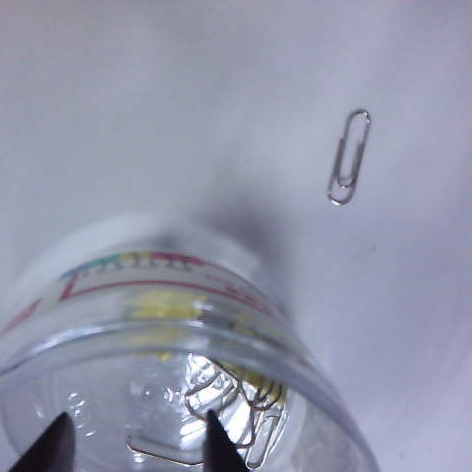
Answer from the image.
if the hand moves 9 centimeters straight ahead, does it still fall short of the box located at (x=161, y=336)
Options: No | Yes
No
